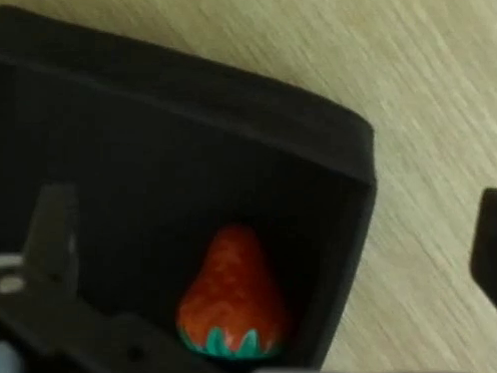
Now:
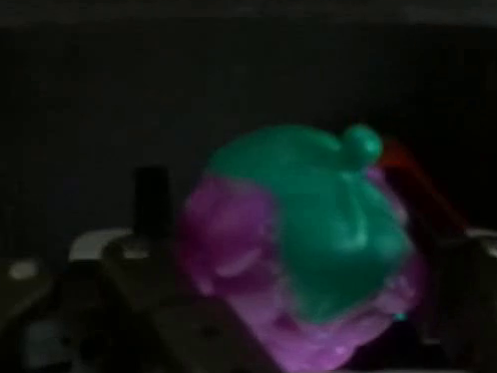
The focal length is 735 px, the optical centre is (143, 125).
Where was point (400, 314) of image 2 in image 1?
moved
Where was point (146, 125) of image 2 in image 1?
[86, 169]
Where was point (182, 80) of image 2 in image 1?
[120, 144]
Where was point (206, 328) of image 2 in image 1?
on the gripper
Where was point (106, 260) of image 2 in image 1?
on the gripper
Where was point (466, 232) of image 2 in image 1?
on the gripper
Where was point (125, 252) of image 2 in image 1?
on the gripper
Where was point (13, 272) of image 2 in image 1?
on the gripper
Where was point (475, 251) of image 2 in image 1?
on the gripper
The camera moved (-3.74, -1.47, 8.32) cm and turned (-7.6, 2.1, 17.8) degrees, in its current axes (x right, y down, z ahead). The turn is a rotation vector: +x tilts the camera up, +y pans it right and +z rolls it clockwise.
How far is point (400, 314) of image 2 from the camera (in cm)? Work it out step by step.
Match in image 1: it moved, so can't triangulate
Depth ≈ 14.5 cm
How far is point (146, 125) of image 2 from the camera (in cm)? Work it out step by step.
Match in image 1: (86, 169)
Lens distortion: small
Corrected for the turn = (86, 169) rotated by (7.6, -2.1, -17.8) degrees = (60, 92)
Disparity in x = 60 - 146 = -86 px
Pixels from centre = 60 - 143 = -83 px
Depth = (focal length × move right - pixels from centre × move ahead) / disparity = (735 × (-3.74) - (-83) × 8.32) / (-86) = (-2748.9 - (-690.56)) / (-86) = -2058.34 / (-86) = 23.9 cm
